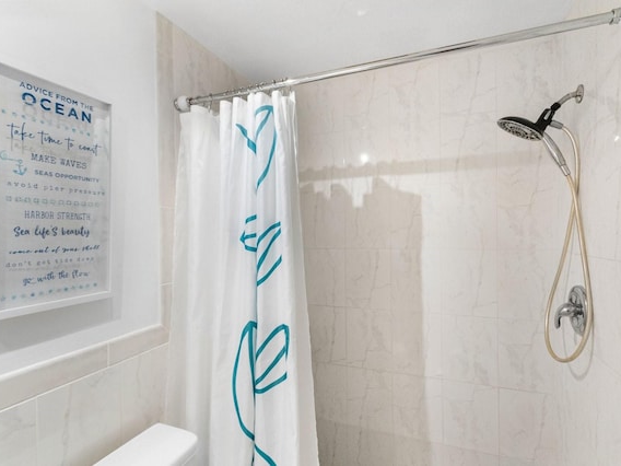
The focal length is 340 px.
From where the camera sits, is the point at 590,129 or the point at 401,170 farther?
the point at 401,170

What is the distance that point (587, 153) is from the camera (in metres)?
1.14

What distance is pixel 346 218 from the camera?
1762 millimetres

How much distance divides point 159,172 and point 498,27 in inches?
59.5

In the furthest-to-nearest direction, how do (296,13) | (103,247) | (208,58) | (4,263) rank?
(208,58) > (296,13) > (103,247) > (4,263)

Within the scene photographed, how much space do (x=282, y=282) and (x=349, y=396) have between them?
97 centimetres

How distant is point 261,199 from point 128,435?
36.0 inches

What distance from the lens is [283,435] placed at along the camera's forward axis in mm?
1123

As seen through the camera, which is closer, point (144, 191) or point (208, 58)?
point (144, 191)

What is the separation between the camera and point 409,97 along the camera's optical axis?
1.64 m

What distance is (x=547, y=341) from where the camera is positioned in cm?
119

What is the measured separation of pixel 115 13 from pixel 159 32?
179 millimetres

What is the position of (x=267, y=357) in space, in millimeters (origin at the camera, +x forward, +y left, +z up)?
(1148, 145, -420)

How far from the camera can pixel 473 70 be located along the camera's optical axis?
154cm

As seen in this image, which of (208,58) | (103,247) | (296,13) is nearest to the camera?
(103,247)

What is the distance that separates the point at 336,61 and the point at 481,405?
5.81 feet

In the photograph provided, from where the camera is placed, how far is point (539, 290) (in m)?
1.45

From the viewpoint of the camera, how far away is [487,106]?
152 centimetres

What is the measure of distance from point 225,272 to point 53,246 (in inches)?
19.5

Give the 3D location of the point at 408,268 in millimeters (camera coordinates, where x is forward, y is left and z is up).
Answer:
(1644, -480, -174)

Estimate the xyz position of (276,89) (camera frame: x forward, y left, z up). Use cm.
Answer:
(124, 13, 53)

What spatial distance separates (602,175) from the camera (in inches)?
40.5

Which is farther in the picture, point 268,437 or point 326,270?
point 326,270
